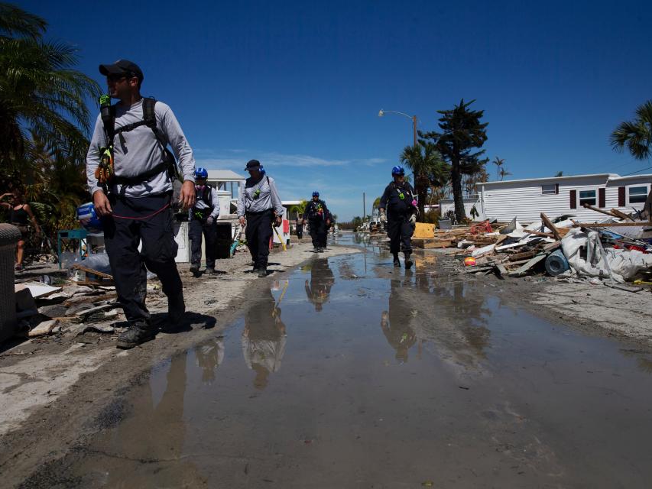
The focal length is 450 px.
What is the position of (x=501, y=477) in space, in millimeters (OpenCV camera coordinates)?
(668, 885, 1737)

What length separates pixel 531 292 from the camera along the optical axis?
6.05 m

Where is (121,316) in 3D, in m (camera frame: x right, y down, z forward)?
(-2.09, 0.74, 4.59)

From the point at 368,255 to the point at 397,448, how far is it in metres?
11.2

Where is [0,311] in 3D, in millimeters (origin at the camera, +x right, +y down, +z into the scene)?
(-2538, 521, 3488)

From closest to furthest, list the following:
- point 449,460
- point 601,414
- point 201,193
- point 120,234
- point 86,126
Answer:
point 449,460, point 601,414, point 120,234, point 201,193, point 86,126

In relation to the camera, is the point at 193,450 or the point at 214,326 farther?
the point at 214,326

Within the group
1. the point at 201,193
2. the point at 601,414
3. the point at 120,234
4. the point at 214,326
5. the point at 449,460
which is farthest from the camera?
the point at 201,193

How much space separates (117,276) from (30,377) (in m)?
0.97

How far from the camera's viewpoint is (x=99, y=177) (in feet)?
11.7

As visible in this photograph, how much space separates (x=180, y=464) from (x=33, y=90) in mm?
10388

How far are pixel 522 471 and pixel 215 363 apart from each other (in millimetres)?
2043

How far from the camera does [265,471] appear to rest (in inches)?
70.4

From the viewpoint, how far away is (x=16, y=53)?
9.14 meters

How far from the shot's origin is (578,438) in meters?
2.03

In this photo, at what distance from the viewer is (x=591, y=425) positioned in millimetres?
2148

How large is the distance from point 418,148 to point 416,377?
3849 centimetres

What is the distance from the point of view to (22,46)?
30.8 ft

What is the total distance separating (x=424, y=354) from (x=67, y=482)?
7.56ft

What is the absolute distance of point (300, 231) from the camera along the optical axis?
2832 cm

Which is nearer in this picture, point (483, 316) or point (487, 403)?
point (487, 403)

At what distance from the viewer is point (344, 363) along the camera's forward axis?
308 cm
